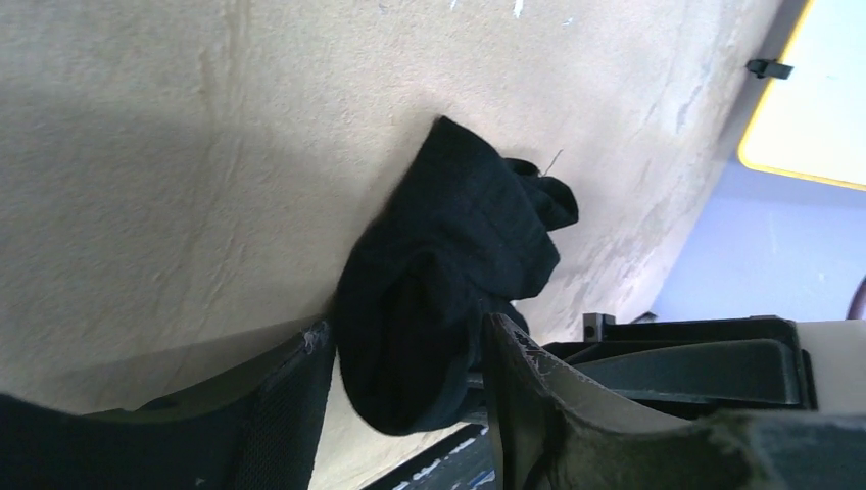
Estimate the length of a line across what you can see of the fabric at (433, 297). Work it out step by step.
Real size ≈ 11.9 cm
Endpoints: (359, 412), (523, 161)
Apparent size = √((523 - 359)² + (412 - 161)²) = 300 px
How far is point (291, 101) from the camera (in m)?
0.104
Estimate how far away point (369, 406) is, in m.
0.148
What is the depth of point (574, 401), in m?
0.079
